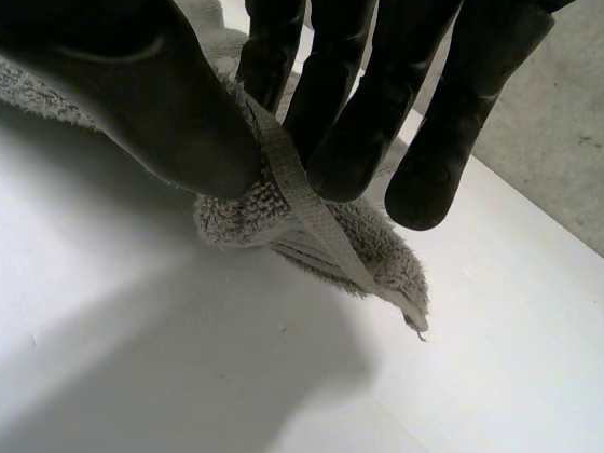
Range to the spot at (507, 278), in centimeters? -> 39.2 centimeters
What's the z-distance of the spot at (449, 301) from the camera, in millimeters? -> 310 millimeters
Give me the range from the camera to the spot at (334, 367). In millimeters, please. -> 210 millimeters
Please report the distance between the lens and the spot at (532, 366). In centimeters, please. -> 30.6 centimeters
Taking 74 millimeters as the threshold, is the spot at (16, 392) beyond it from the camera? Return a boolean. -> true
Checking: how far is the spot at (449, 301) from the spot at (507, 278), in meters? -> 0.115 meters
